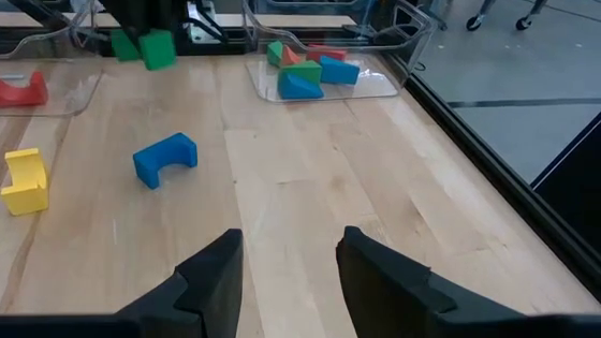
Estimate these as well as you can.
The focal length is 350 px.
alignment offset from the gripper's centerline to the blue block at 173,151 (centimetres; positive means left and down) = +10, +5
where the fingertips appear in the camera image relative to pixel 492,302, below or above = above
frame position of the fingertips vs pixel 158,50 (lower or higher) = lower
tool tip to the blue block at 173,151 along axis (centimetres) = 26
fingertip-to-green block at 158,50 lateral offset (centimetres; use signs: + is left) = +11
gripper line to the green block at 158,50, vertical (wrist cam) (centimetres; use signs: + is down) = -6
